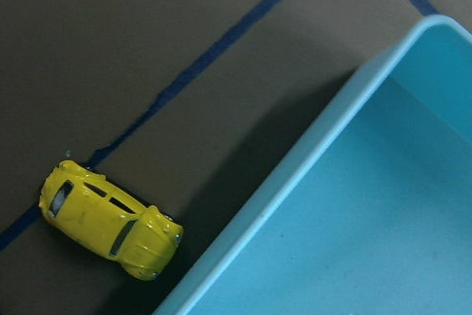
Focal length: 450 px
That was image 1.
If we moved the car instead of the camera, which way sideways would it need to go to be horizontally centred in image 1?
right
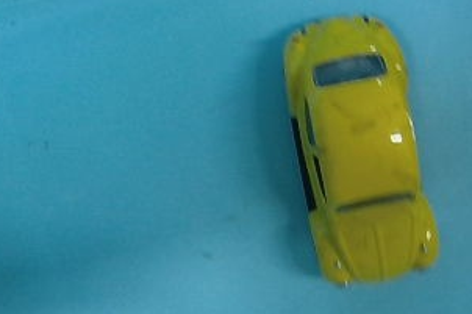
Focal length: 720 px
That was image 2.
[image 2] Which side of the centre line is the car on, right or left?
right
